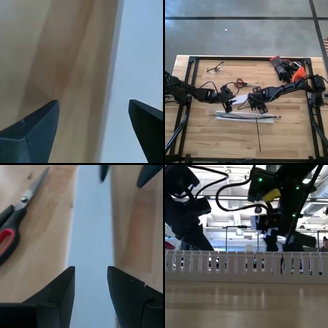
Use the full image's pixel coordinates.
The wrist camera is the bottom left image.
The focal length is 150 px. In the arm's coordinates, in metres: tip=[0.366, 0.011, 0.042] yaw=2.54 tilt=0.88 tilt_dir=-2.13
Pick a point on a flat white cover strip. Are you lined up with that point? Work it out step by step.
Flat white cover strip: pixel (88, 233)
Spot straight below the gripper: (89, 289)
Error right in the image ≈ 0.002 m
Error up in the image ≈ 0.069 m
Image right, in the arm's axes = (cos(yaw), sin(yaw)) = (cos(2.54), sin(2.54)) = (-0.824, 0.566)
Image up, in the arm's axes = (-sin(yaw), cos(yaw)) = (-0.566, -0.824)
Move = error right × image right + error up × image up = 0.002 × (-0.824, 0.566) + 0.069 × (-0.566, -0.824) = (-0.041, -0.056) m
New position = tip + move = (0.366, 0.011) + (-0.041, -0.056) = (0.325, -0.045) m
Distance to move = √((-0.041)² + (-0.056)²) = 0.069 m
Lined up (within 0.02 m)? 0.069 ≥ 0.02, so no
